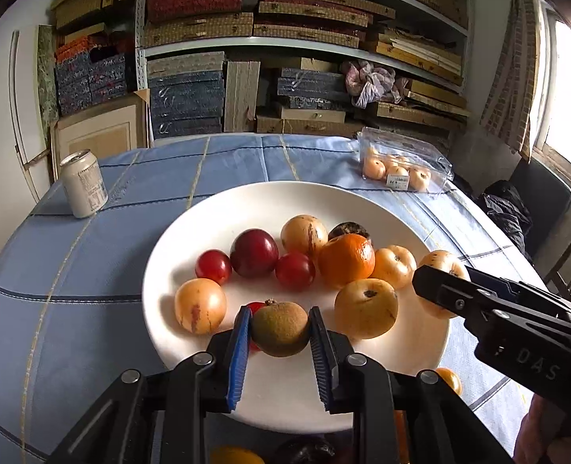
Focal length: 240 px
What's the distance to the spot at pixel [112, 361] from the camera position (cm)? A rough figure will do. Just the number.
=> 13
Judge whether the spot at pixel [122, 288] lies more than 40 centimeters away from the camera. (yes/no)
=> No
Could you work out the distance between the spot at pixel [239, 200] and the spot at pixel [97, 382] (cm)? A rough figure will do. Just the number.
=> 23
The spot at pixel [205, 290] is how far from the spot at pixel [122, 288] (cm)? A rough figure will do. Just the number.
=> 11
